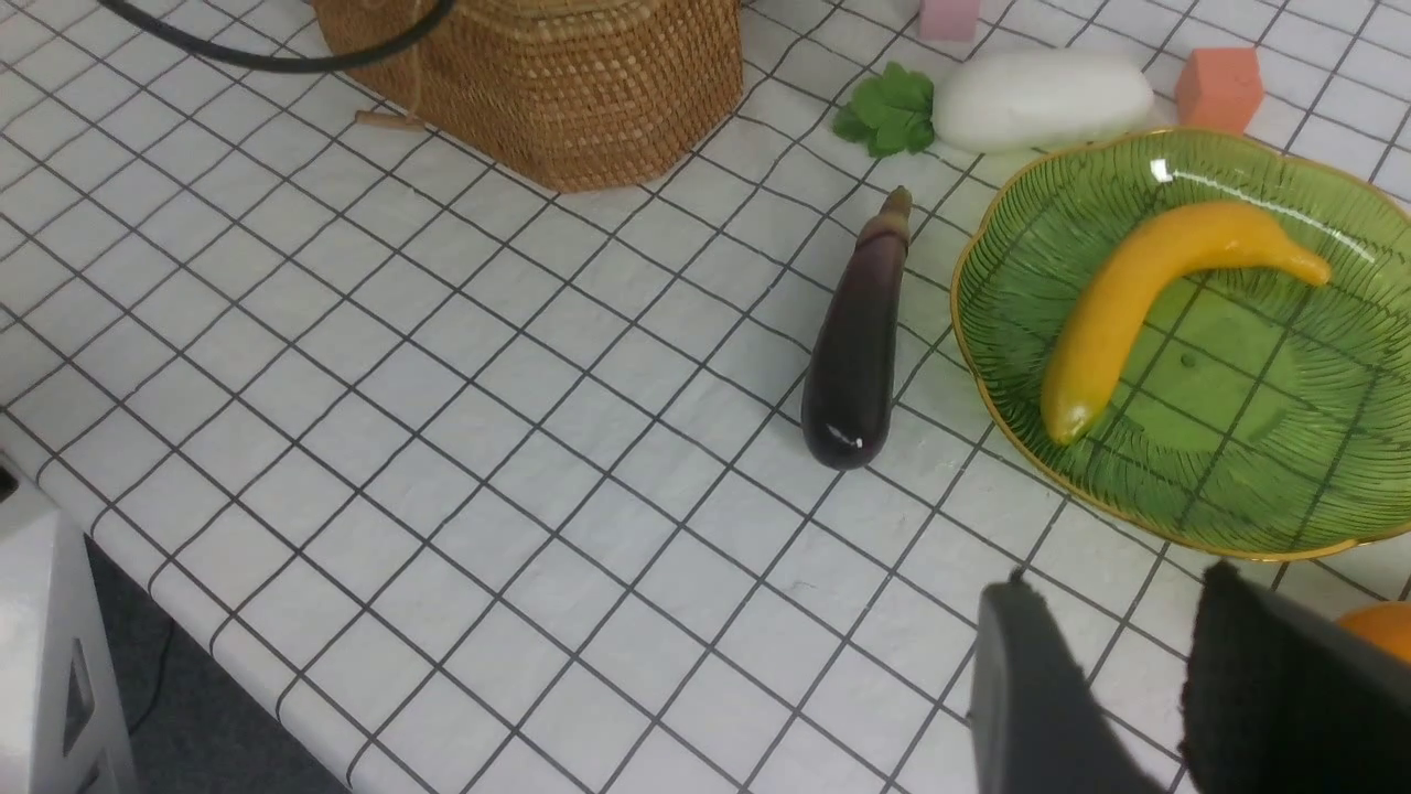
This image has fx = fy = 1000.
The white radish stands 1.8 in high.
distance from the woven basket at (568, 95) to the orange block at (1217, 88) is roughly 14.4 in
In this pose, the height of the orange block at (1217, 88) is 1.5 in.
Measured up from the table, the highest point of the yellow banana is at 2.1 in.
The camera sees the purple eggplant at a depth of 18.8 in.
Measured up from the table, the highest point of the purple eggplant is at 1.4 in.
